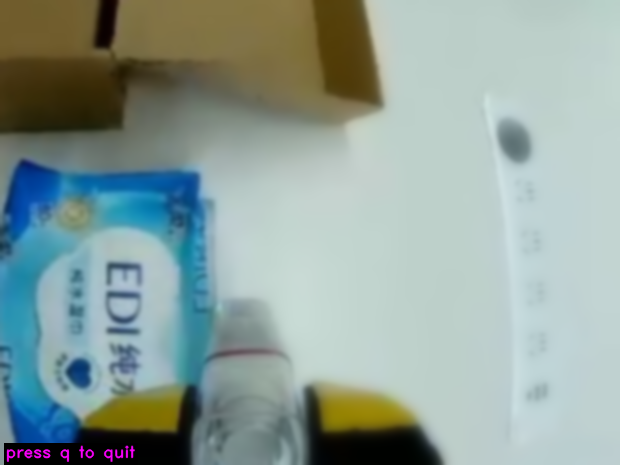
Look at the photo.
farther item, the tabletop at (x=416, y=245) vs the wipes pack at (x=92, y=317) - the tabletop
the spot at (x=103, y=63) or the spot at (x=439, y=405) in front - the spot at (x=103, y=63)
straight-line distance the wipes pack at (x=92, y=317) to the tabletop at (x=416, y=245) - 21.0 centimeters
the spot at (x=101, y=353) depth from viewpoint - 19.4 centimeters
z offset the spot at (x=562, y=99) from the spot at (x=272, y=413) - 28.1 centimeters
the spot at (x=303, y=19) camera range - 28.6 centimeters
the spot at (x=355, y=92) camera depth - 26.9 centimeters
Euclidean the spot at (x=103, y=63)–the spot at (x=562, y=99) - 41.5 centimeters
